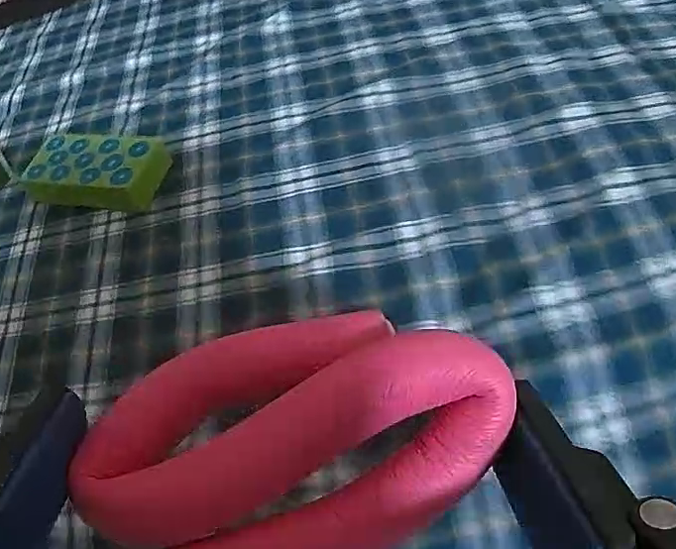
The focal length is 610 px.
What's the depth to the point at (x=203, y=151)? Roughly 24.0 centimetres.
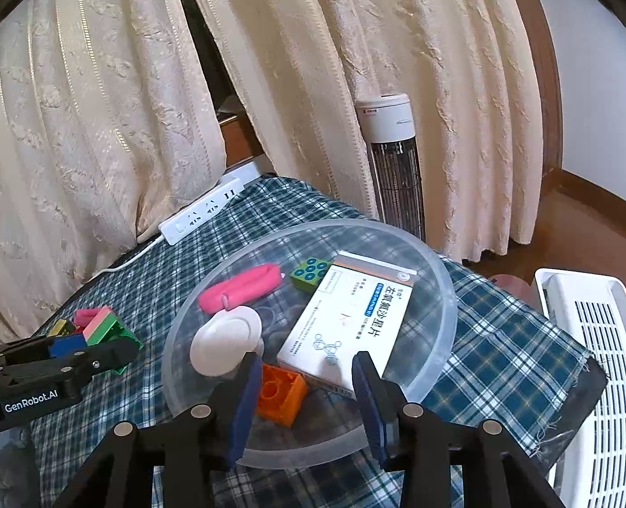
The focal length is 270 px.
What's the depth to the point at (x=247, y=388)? Roughly 8.5 centimetres.
